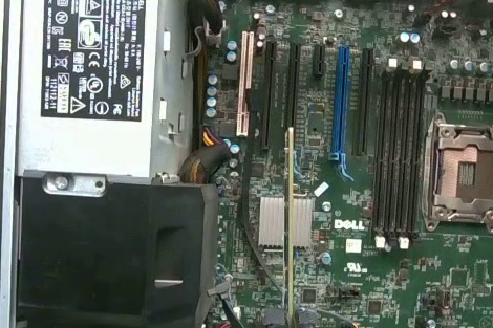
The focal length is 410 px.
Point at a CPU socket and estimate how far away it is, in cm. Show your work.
Pixel: (468, 157)
Endpoints: (465, 222), (468, 126)
Size in the image = sqrt((468 - 465)**2 + (222 - 126)**2) = 96 px
Real size ~ 8.5 cm
Distance = focal length * real size / size in the image = 410 * 8.5 / 96 = 36.3 cm
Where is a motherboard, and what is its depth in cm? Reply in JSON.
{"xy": [400, 96], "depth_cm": 35.6}
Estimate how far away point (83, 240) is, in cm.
20.9
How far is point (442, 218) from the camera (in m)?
0.358
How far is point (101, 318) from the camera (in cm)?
21.4
